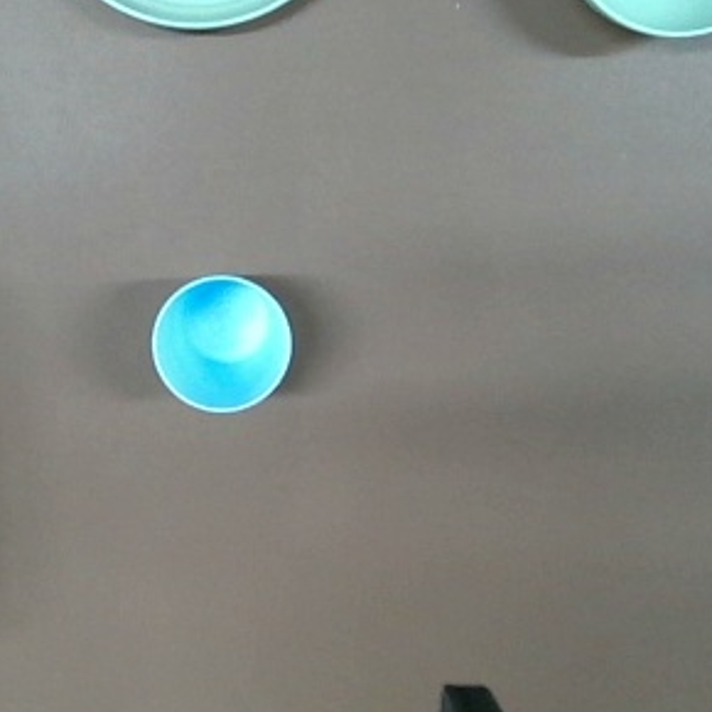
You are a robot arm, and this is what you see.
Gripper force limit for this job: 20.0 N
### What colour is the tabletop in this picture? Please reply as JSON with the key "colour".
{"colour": "greyish brown"}

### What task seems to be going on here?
Possibly handling or arranging tableware

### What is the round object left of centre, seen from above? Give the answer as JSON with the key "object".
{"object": "cup"}

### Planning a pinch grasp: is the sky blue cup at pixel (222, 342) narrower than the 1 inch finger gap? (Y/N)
N

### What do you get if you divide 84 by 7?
Dividing 84 by 7 gives 12.

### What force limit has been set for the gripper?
20.0 N

